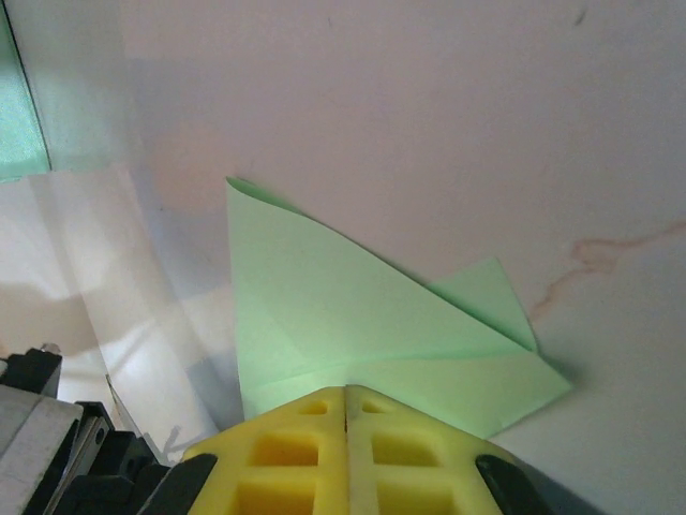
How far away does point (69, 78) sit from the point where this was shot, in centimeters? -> 24.2
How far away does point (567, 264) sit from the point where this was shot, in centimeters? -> 4.9
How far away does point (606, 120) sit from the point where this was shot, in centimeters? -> 4.2
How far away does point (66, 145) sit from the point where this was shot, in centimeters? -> 32.1
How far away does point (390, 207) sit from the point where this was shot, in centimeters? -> 6.9
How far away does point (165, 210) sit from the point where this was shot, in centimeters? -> 16.7
